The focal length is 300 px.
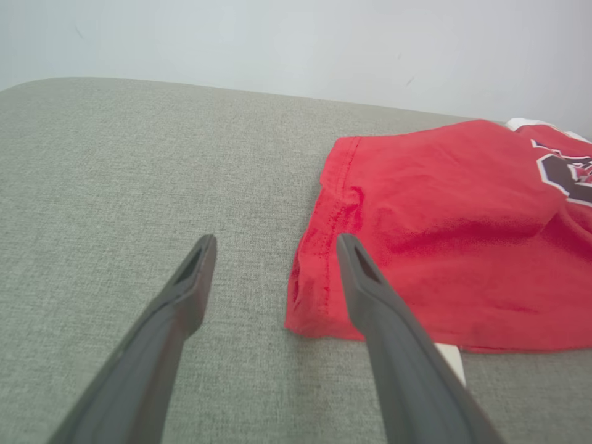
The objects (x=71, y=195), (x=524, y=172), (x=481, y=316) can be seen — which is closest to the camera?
(x=481, y=316)

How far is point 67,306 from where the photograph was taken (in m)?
0.136

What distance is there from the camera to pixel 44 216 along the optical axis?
0.562ft

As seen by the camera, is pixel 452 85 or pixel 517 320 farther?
pixel 452 85

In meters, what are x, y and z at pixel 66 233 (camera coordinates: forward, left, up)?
(0.165, 0.137, -0.007)

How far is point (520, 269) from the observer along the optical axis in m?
0.191

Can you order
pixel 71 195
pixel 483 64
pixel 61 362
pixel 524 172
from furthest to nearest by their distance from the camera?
pixel 483 64
pixel 524 172
pixel 71 195
pixel 61 362

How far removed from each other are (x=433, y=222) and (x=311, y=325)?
101 mm

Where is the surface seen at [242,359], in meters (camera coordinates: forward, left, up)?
(0.134, 0.025, -0.064)

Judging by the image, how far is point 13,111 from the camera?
0.265 meters

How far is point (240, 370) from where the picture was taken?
0.131 m

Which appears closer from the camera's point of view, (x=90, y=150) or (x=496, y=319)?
(x=496, y=319)

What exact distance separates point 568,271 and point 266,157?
226 mm

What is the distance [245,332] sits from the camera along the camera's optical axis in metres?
0.142

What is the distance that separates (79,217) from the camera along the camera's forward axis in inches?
6.86

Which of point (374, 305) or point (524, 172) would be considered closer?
point (374, 305)

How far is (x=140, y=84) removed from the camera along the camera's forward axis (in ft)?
1.164

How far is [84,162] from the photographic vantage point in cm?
21.3

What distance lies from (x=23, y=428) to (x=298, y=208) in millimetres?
179

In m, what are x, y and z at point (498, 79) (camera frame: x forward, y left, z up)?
(0.576, -0.378, 0.267)

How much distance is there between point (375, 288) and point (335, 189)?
0.119 m

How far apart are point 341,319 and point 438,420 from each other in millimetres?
88

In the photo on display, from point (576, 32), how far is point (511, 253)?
0.603 m
